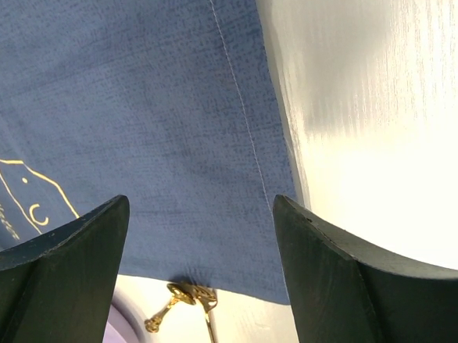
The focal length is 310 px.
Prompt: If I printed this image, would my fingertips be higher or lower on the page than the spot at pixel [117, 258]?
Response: higher

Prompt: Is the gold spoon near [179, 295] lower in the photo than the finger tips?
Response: yes

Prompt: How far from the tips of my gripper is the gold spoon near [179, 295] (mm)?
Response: ~203 mm

